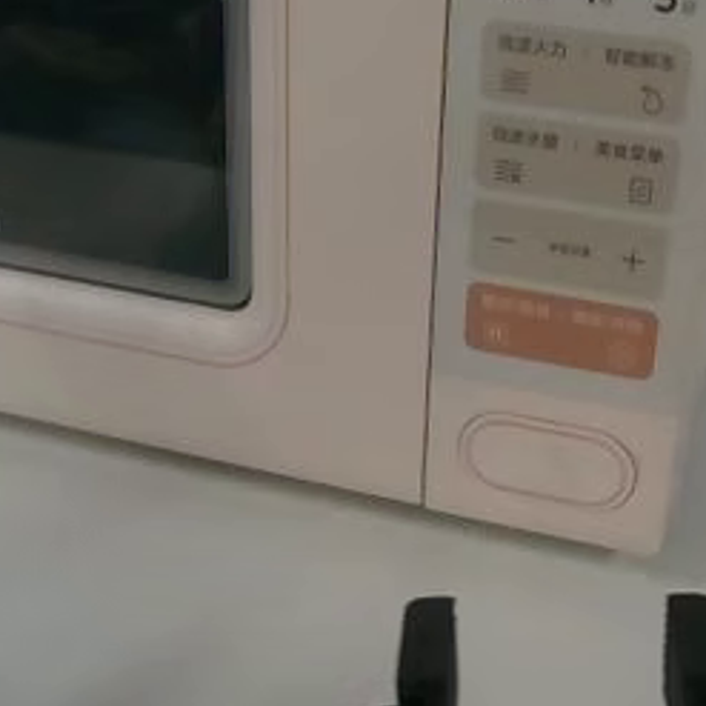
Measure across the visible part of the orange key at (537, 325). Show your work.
Physical size ~ 5.8 cm
Edge pixels: (471, 313), (656, 348)
Size in pixels = sqrt((656 - 471)**2 + (348 - 313)**2) = 188 px
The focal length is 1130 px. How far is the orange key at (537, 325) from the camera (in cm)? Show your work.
Distance from the camera = focal length * physical size / size in pixels = 1130 * 5.8 / 188 = 34.9 cm
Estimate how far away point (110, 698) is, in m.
0.31
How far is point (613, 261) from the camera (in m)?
0.33
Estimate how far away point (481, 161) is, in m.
0.33
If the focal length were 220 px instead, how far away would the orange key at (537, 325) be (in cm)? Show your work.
Distance from the camera = focal length * physical size / size in pixels = 220 * 5.8 / 188 = 6.8 cm
